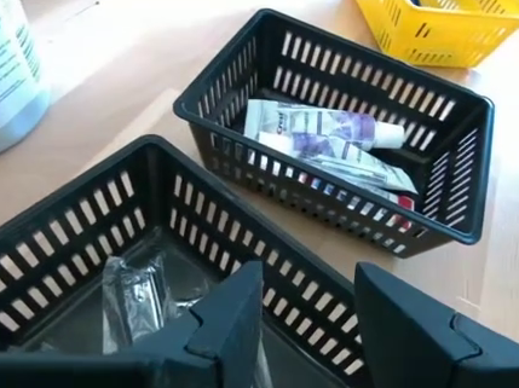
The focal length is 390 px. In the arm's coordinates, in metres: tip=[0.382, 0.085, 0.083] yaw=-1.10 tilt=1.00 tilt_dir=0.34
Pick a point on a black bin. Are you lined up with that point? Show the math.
Black bin: pixel (284, 62)
Spot straight below the gripper: (257, 365)
Error right in the image ≈ 0.010 m
Error up in the image ≈ 0.185 m
Image right, in the arm's axes = (cos(yaw), sin(yaw)) = (cos(-1.10), sin(-1.10)) = (0.454, -0.891)
Image up, in the arm's axes = (-sin(yaw), cos(yaw)) = (0.891, 0.454)
Move = error right · image right + error up · image up = 0.010 · (0.454, -0.891) + 0.185 · (0.891, 0.454) = (0.169, 0.075) m
Goal = tip + move = (0.382, 0.085) + (0.169, 0.075) = (0.551, 0.160) m
Distance to move = √(0.169² + 0.075²) = 0.185 m
Lined up (within 0.02 m)? 0.185 ≥ 0.02, so no
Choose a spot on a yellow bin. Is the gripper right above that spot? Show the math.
Yellow bin: pixel (445, 32)
Spot straight below the gripper: (257, 365)
Error right in the image ≈ 0.135 m
Error up in the image ≈ 0.239 m
Image right, in the arm's axes = (cos(yaw), sin(yaw)) = (cos(-1.10), sin(-1.10)) = (0.454, -0.891)
Image up, in the arm's axes = (-sin(yaw), cos(yaw)) = (0.891, 0.454)
Move = error right · image right + error up · image up = 0.135 · (0.454, -0.891) + 0.239 · (0.891, 0.454) = (0.274, -0.012) m
Goal = tip + move = (0.382, 0.085) + (0.274, -0.012) = (0.656, 0.073) m
Distance to move = √(0.274² + (-0.012)²) = 0.274 m
Lined up (within 0.02 m)? 0.274 ≥ 0.02, so no
